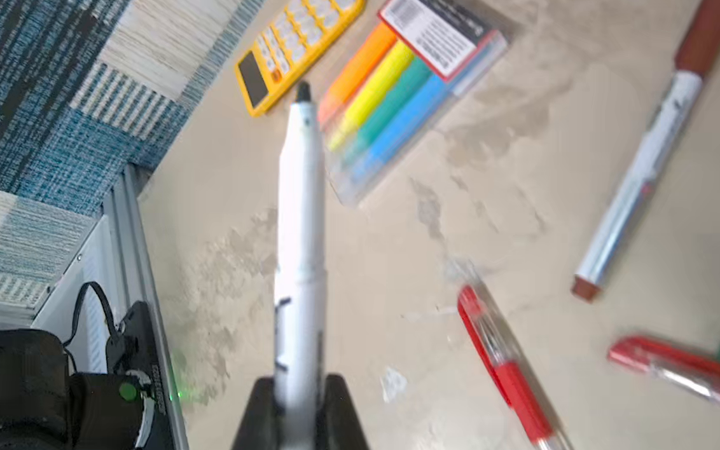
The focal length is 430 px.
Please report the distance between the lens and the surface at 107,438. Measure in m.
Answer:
about 0.336 metres
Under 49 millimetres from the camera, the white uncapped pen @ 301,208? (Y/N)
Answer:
N
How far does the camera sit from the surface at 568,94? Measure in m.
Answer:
about 0.236 metres
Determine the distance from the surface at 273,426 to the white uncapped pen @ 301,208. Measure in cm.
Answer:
about 3.8 centimetres
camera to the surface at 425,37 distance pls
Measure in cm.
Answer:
about 27.7 centimetres
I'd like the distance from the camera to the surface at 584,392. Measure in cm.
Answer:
about 20.6 centimetres
